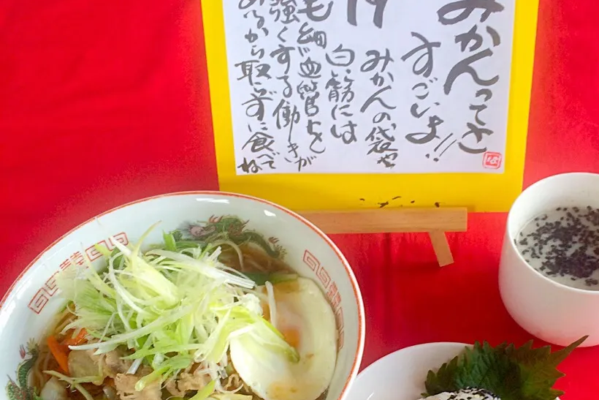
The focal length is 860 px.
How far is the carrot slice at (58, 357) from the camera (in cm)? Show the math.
Opposite edges: (48, 337), (68, 373)
Real size ≈ 2.5 cm
Apparent size = √((68 - 48)² + (373 - 337)²) = 41 px
Distance = focal length × real size / apparent size = 860 × 2.5 / 41 = 52.4 cm
